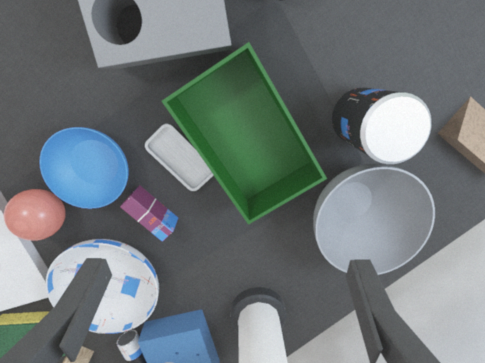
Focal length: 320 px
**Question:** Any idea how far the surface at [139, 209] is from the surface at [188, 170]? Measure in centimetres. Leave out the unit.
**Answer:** 8.2

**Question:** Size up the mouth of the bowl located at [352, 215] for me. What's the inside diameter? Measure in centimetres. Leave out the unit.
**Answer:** 14.4

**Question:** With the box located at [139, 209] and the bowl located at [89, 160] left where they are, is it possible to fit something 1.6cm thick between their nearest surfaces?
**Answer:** Nope.

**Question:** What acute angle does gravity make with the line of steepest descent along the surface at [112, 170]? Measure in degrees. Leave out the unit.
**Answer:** 89

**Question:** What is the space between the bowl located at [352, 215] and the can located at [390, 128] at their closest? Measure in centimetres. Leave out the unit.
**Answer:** 1.1

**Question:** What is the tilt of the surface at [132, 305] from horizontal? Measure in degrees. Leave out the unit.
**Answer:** 33

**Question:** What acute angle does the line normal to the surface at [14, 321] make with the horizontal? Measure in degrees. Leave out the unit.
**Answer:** 1

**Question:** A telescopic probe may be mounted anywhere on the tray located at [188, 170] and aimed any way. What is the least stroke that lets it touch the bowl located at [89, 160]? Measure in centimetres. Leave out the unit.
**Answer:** 2.8

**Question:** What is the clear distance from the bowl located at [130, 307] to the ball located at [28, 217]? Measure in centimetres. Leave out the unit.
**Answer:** 2.7

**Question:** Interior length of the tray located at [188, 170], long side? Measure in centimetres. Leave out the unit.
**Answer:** 8.6

